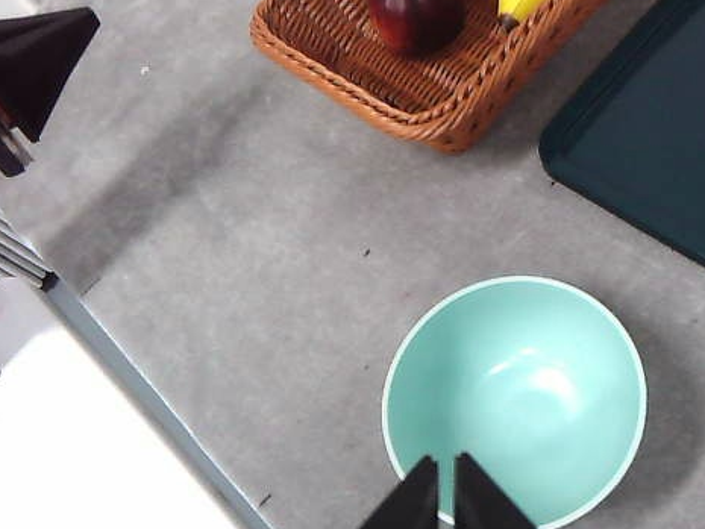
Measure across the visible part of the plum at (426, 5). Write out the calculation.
Real span ~ 6.3 cm
Edges: (369, 5), (464, 5)
Span in the image = 464 - 369 = 95 px
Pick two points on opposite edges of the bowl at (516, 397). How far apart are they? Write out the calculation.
Real span ~ 11.7 cm
Edges: (384, 391), (646, 412)
Span in the image = sqrt((646 - 384)**2 + (412 - 391)**2) = 263 px
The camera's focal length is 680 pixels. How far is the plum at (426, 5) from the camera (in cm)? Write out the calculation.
Depth = focal length * real span / span in the image = 680 * 6.3 / 95 = 45.1 cm
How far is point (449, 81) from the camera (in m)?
0.455
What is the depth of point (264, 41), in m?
0.448
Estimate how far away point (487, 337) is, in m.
0.354
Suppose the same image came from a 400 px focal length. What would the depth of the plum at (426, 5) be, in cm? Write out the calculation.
Depth = focal length * real span / span in the image = 400 * 6.3 / 95 = 26.5 cm
